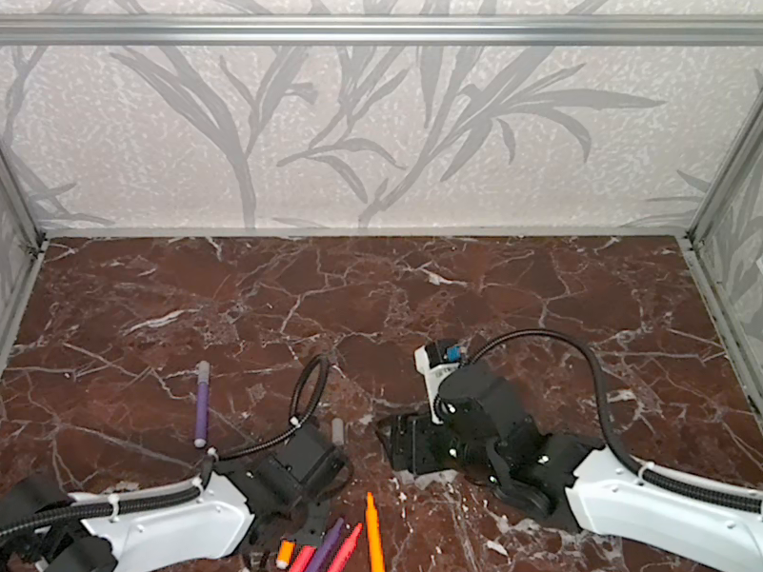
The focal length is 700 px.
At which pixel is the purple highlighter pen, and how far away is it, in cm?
(202, 422), 99.1 cm
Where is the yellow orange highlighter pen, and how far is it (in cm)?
(374, 537), 88.4 cm
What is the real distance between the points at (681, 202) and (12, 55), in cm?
111.8
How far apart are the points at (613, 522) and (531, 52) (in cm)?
70.2
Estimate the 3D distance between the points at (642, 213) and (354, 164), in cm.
53.7
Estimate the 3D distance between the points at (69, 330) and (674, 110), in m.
1.013
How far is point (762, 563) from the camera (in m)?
0.476
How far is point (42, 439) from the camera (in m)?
0.988
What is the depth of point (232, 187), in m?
1.215
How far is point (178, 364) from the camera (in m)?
1.067
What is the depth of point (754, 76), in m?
1.052
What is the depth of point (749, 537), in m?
0.482
